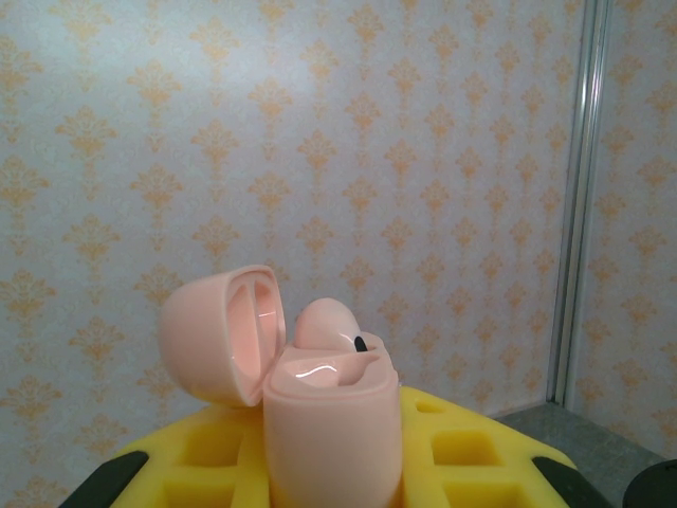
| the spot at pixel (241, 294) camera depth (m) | 0.081 |
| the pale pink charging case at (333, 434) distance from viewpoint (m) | 0.061 |
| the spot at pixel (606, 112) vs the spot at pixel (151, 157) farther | spot at pixel (606, 112) |
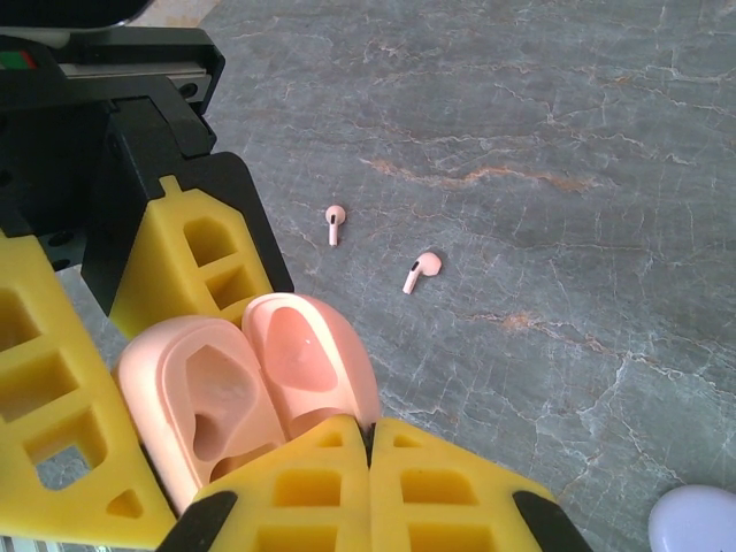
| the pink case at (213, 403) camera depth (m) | 0.081 |
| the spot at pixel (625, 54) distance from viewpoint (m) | 0.317 |
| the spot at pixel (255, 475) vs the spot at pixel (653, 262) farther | spot at pixel (653, 262) |
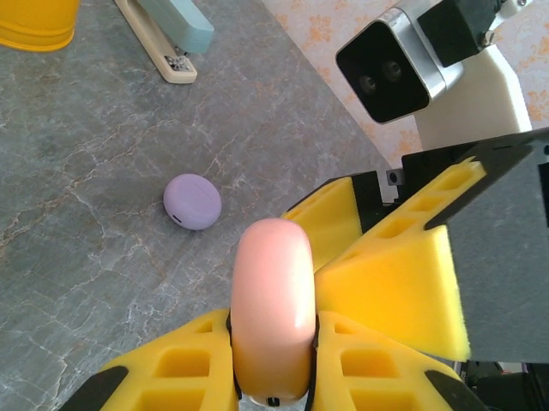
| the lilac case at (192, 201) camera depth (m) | 0.271 |
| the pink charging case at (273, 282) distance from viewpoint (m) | 0.073 |
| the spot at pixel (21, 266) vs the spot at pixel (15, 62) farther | spot at pixel (15, 62) |
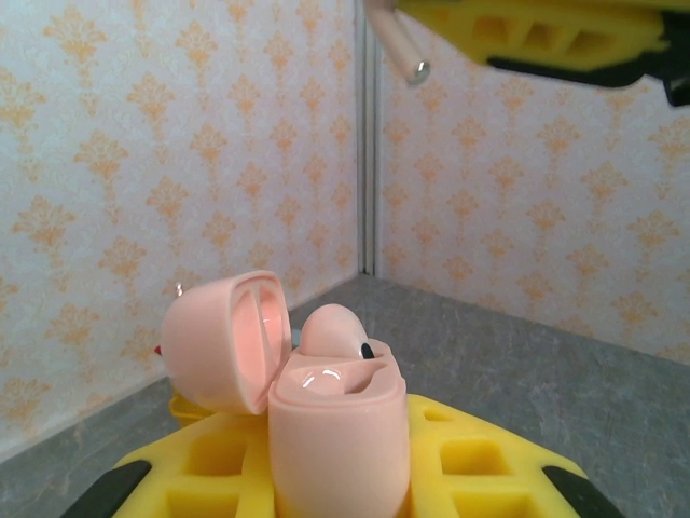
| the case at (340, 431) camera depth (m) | 0.052 |
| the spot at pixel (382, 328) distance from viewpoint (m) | 0.661 |
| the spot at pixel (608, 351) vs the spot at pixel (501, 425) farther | spot at pixel (608, 351) |
